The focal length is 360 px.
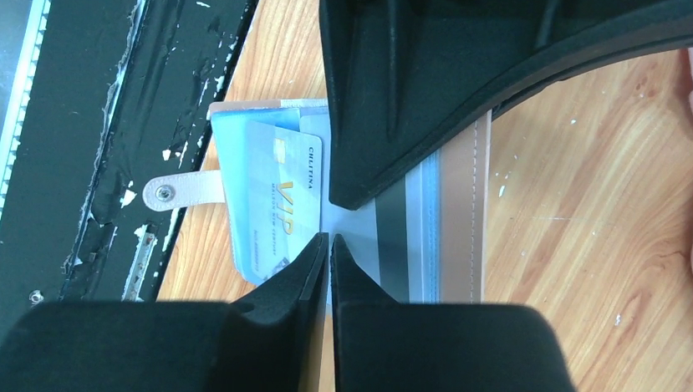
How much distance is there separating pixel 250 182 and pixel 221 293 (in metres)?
0.134

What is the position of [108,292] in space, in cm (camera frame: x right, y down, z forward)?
(-18.5, 7.5, 27.5)

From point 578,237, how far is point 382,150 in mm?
236

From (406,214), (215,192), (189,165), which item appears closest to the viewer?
(406,214)

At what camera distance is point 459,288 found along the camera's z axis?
12.5 centimetres

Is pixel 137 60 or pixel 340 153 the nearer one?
pixel 340 153

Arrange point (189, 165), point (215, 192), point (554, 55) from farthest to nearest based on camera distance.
point (189, 165), point (215, 192), point (554, 55)

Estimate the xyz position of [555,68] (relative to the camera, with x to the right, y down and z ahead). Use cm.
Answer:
(5.0, -3.0, 8.5)

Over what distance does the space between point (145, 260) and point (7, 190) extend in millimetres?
106

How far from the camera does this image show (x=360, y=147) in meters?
0.125

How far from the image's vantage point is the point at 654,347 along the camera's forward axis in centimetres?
30.2

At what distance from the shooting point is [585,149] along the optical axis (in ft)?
0.869

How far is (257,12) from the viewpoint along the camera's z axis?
0.238m

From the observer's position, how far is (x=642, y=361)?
30.4 centimetres

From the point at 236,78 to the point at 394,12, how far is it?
17.5 cm

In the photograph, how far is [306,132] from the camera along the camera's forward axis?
0.150 metres

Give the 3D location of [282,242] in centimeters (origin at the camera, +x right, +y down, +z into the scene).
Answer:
(-3.1, 2.3, 17.5)

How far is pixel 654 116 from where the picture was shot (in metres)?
0.262

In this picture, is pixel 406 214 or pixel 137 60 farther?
pixel 137 60

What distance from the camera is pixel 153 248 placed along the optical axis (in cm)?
26.9

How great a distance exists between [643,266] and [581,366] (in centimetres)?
9.7

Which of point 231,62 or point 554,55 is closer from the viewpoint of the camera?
point 554,55

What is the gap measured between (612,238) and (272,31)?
29.8 centimetres
